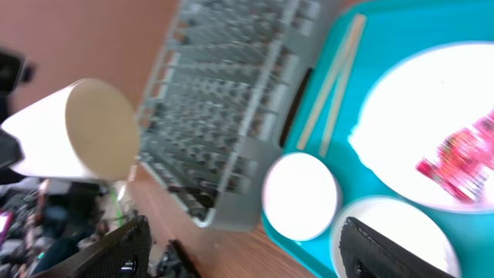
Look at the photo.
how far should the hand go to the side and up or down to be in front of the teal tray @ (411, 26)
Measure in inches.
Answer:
right 9.1 inches and up 2.7 inches
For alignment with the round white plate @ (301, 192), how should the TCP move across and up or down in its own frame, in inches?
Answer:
right 3.2 inches and down 6.1 inches
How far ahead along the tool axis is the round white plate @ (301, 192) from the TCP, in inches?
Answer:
9.1 inches
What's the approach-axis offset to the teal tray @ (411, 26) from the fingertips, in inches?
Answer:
12.3 inches
